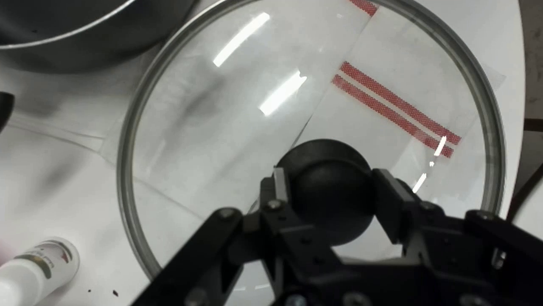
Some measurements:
**Question:** Say whether the spot at (421, 169) sits closer to the lens than the spot at (530, 106) does.
**Answer:** yes

**Question:** Along the viewing direction, how far away is the spot at (370, 85)? Roughly is fine.
**Answer:** roughly 31 cm

**Question:** How far is the spot at (215, 133) away from the spot at (113, 15)? Roughly is fine.
**Answer:** roughly 13 cm

**Question:** Is the spot at (113, 15) nearer the camera than the spot at (192, 160), or is it the reverse?
**Answer:** the spot at (113, 15)

